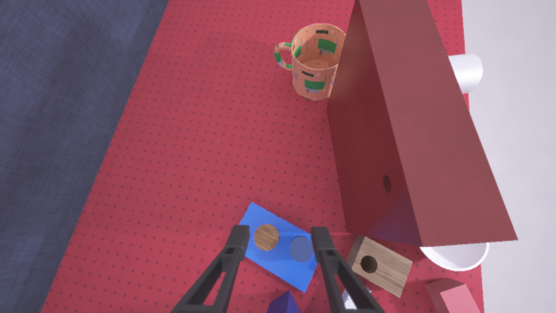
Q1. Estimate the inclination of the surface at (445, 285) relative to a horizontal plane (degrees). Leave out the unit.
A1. 89

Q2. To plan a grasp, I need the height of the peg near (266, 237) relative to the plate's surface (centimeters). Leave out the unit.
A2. 1.3

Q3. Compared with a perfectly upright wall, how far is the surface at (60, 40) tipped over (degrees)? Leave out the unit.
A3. 0

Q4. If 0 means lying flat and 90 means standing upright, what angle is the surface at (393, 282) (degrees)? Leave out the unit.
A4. 0

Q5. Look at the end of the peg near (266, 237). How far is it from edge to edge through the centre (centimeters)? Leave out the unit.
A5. 3.5

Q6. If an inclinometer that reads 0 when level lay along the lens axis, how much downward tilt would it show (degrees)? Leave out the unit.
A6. 72

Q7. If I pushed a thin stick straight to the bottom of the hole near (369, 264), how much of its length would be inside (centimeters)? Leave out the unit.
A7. 3.1

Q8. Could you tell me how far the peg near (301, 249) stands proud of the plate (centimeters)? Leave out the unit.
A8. 2.5

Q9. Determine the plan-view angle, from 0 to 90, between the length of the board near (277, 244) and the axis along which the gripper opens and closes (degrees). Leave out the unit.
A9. 27

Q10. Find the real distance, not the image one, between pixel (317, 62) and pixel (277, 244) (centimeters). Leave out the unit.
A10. 32.0

